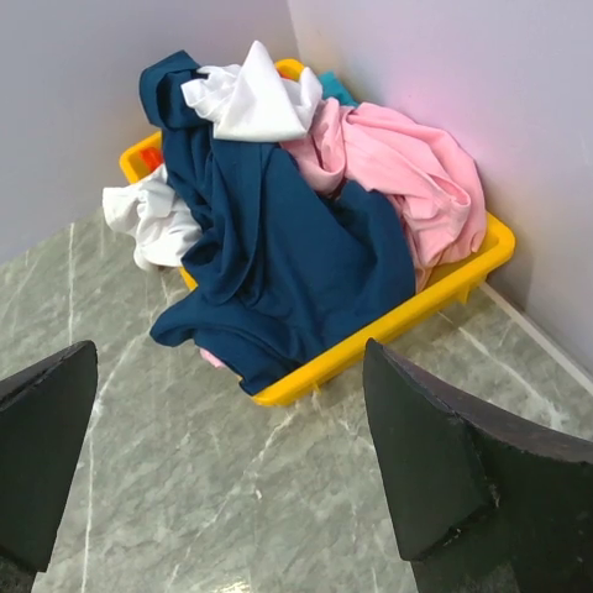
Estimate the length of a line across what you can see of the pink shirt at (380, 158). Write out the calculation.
Physical span ≈ 19.2 cm
Edges: (322, 101), (474, 251)
Apparent span = √((474 − 322)² + (251 − 101)²) = 214 px
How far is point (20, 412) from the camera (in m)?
0.101
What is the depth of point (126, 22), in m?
0.506
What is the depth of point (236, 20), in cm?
55.3
